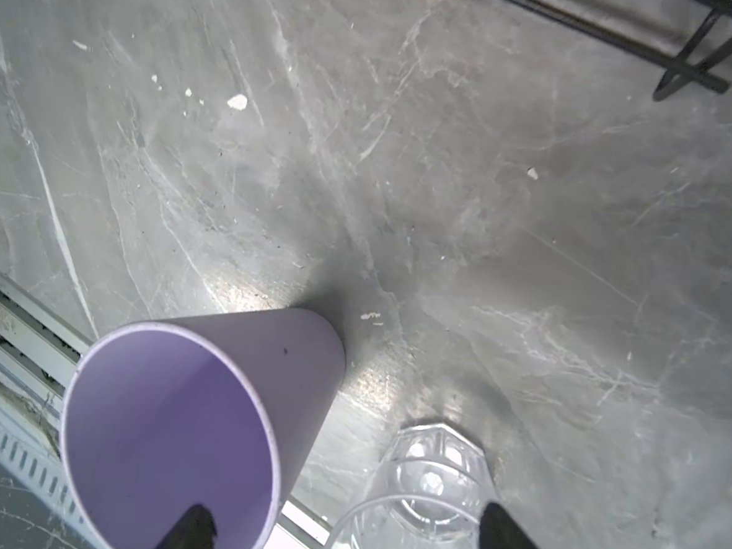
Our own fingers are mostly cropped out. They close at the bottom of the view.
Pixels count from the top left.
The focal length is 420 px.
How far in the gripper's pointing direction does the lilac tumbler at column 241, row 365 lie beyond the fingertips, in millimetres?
Around 45mm forward.
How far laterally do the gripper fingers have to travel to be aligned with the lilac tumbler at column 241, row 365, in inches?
From here, 1.2in left.
